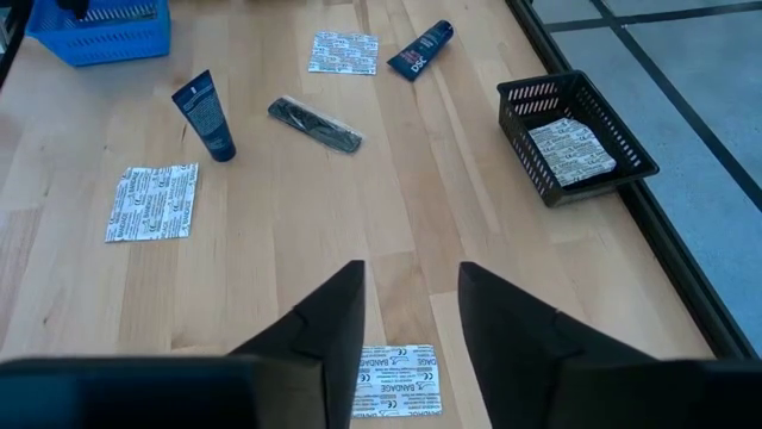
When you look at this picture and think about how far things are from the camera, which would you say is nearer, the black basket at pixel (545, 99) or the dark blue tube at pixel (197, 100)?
The dark blue tube

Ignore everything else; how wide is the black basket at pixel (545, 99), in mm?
117 mm

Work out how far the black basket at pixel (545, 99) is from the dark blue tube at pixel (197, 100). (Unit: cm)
39.2 cm

